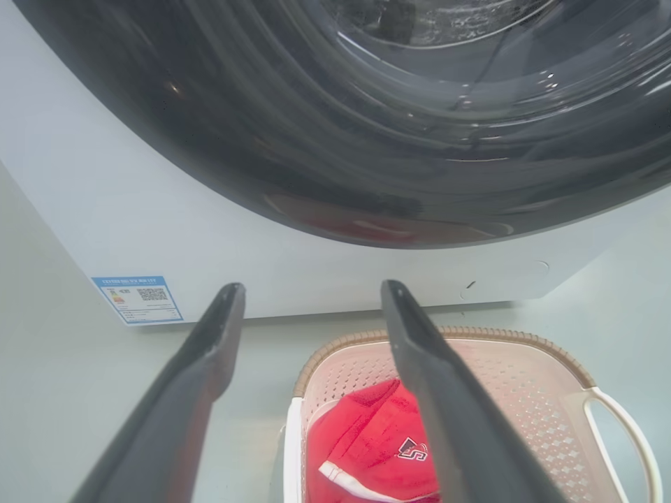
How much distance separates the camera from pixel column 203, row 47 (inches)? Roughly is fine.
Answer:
6
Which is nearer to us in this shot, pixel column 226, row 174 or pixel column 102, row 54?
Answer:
pixel column 102, row 54
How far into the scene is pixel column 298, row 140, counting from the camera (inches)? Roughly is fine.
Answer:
8
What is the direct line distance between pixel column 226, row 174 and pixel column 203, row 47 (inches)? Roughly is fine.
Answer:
3
